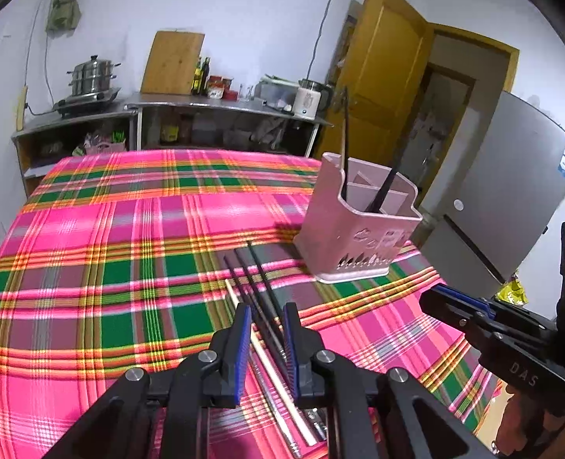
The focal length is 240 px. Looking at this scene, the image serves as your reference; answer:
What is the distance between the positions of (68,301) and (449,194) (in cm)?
326.5

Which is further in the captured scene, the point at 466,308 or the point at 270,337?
the point at 270,337

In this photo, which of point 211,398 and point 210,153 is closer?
point 211,398

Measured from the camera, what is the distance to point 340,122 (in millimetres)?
1518

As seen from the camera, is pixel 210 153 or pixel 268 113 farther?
pixel 268 113

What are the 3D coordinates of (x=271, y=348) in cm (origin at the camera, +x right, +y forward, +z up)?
(-1.0, 21.3, -11.6)

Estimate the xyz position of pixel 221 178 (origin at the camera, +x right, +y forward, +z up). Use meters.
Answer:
(-0.119, 0.457, 0.102)

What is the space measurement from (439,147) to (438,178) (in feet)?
4.037

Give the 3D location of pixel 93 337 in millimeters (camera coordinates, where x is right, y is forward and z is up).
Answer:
(-179, 158, -100)

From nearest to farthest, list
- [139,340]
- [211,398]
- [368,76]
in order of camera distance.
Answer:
1. [211,398]
2. [139,340]
3. [368,76]

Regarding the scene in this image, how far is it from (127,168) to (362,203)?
44.8cm

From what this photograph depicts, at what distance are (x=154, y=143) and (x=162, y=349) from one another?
1.457 metres

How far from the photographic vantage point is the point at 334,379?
0.209ft

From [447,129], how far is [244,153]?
3.772 meters

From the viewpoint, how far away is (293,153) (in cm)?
167.2

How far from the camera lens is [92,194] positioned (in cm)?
31.8

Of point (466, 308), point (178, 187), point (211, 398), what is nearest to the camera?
point (211, 398)

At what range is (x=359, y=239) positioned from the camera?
0.282 meters

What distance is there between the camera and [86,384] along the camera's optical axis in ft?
0.396

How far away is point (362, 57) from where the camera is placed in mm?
1238

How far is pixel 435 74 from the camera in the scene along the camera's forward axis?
7.965 feet

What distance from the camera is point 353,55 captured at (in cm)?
121.7

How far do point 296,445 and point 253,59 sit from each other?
1814mm
